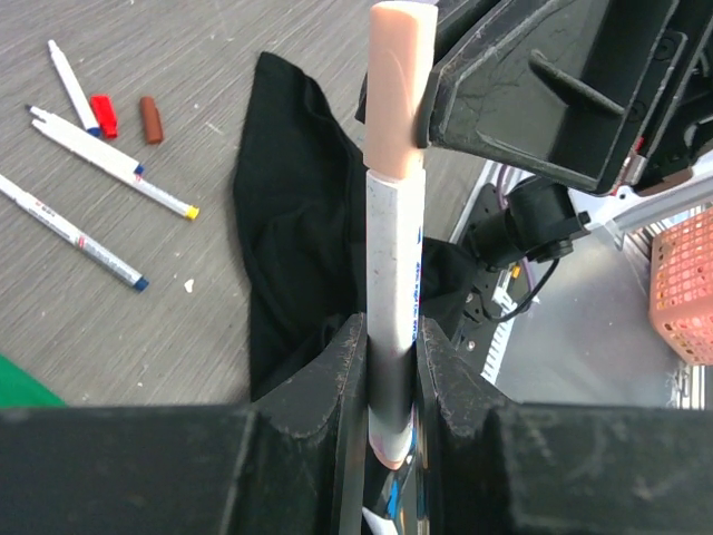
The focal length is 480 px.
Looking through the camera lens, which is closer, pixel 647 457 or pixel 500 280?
pixel 647 457

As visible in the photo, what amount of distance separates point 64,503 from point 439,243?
1.516ft

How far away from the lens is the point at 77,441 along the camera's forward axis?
3.4cm

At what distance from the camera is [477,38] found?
0.093 m

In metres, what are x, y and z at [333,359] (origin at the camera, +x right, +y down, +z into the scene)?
(-0.005, 0.019, 0.103)

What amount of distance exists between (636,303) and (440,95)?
822 millimetres

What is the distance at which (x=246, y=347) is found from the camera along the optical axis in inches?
15.84

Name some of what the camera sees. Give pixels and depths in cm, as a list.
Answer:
- loose pens (61, 229): 35.1 cm

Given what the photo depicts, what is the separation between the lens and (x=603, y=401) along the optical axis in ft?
2.088

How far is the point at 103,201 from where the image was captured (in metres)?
0.379

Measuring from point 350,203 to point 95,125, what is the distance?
22.1 centimetres

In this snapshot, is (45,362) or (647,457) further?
(45,362)

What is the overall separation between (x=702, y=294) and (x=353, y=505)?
81.0 cm

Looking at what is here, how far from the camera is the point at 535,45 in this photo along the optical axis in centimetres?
10.8

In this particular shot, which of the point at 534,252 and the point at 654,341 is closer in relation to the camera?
the point at 534,252

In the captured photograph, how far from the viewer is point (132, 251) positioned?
1.245ft

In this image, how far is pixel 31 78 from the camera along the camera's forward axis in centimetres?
38.1

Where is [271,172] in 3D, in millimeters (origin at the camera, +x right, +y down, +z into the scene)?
(-78, -88, 453)
